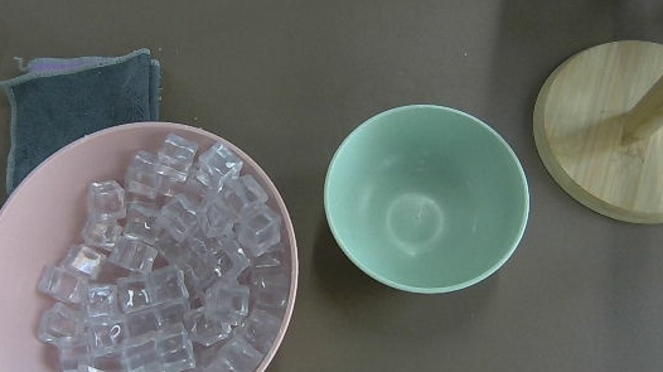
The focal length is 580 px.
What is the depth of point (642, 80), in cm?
44.9
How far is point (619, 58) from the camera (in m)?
0.457
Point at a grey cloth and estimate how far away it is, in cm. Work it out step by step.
Position in the image: (64, 100)
Opposite edges: (10, 131), (156, 59)
Span in pixels = √((156 - 10)² + (131 - 59)²) = 163 px
Physical span ≈ 13.6 cm
Depth = focal length × physical span / span in pixels = 580 × 13.6 / 163 = 48.4 cm
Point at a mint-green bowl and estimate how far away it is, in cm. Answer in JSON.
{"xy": [426, 189], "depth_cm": 43.6}
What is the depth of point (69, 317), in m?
0.395
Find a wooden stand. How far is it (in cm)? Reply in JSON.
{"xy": [616, 110], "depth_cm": 44.4}
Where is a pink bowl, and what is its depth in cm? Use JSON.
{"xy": [39, 221], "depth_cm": 39.3}
